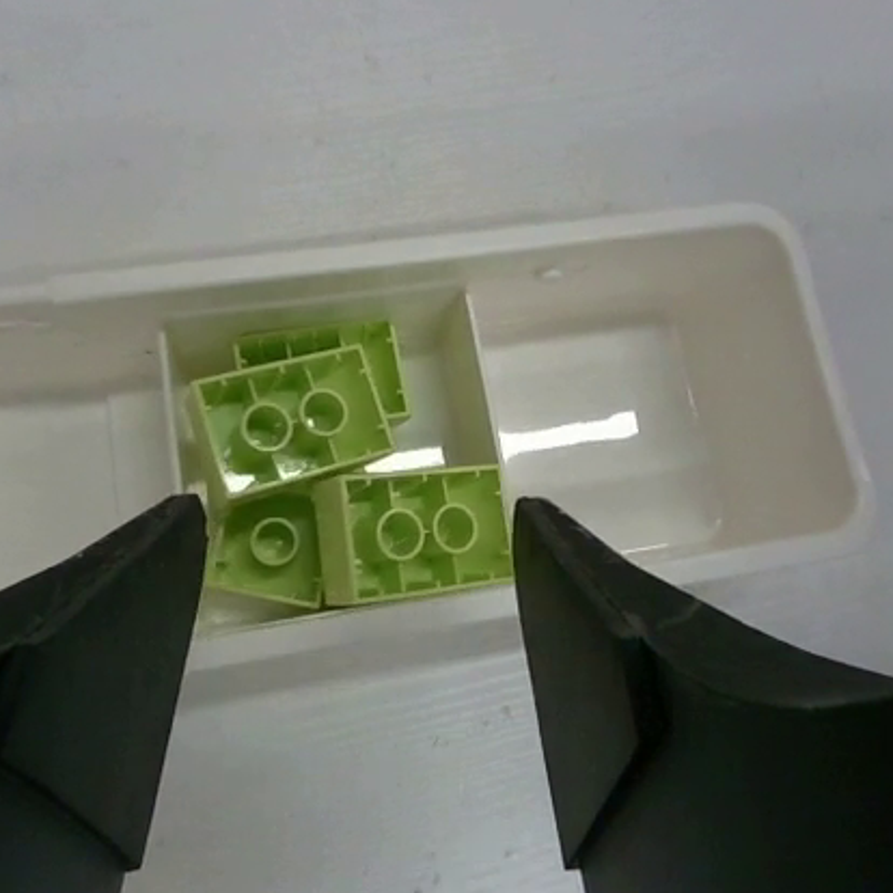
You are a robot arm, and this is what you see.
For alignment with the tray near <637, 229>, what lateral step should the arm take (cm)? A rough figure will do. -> 7 cm right.
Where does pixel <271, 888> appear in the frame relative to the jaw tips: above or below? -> Pixel <271, 888> appears below the jaw tips in the frame.
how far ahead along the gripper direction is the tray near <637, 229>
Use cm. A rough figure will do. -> Looks like 10 cm.
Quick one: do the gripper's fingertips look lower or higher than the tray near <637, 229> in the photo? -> The gripper's fingertips are lower in the photo.
